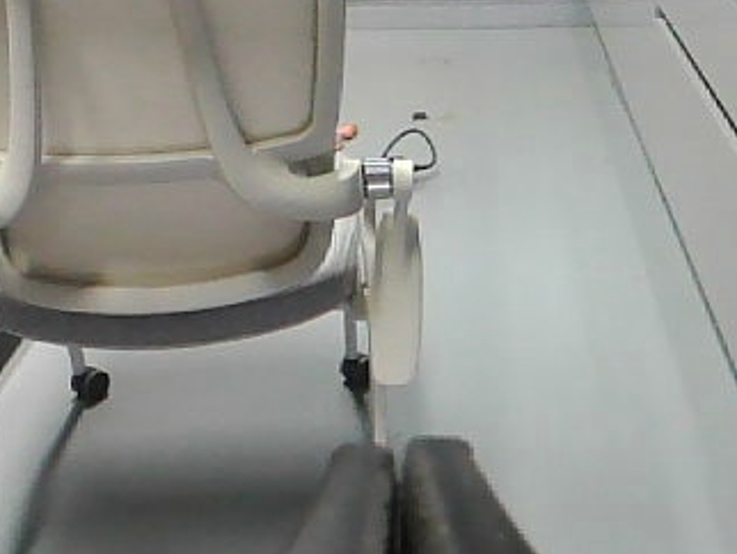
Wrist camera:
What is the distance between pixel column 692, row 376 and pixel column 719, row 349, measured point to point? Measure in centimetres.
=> 10.4 centimetres
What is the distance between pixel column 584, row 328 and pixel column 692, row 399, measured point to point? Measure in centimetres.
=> 27.8 centimetres
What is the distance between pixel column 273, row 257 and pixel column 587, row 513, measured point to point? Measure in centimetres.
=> 61.4 centimetres
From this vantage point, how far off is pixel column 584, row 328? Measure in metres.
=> 2.004 metres
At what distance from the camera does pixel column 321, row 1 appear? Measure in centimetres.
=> 104.5 centimetres
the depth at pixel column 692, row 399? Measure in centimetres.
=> 177.8 centimetres
